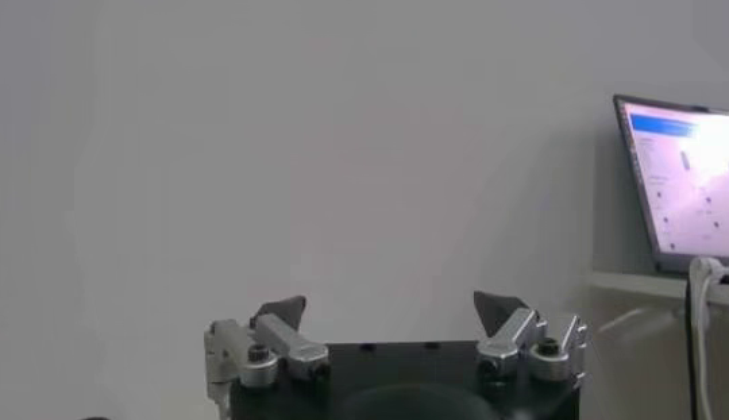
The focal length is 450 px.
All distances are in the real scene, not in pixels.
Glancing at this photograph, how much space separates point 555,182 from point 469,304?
0.740ft

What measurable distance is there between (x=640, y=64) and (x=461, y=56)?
1.055 ft

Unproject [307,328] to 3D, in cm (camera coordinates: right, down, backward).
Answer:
(-7.2, 14.9, -56.3)

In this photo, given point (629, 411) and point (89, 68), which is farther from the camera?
point (629, 411)

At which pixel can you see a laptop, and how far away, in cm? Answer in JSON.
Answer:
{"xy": [714, 195], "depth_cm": 59.0}

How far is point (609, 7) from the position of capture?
0.705 m

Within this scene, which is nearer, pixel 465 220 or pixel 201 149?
pixel 201 149

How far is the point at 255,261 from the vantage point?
0.556 m

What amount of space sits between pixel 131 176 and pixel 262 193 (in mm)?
152

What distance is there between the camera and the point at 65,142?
51.7cm

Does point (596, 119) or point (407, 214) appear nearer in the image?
point (407, 214)

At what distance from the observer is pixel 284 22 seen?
0.582m

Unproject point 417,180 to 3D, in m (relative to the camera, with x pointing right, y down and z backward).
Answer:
(0.074, -0.041, -0.608)

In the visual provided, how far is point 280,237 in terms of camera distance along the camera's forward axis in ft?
1.851

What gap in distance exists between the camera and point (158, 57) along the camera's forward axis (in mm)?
544

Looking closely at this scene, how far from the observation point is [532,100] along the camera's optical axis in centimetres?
65.8

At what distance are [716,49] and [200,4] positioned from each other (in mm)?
839

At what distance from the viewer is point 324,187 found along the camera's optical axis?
0.580 meters
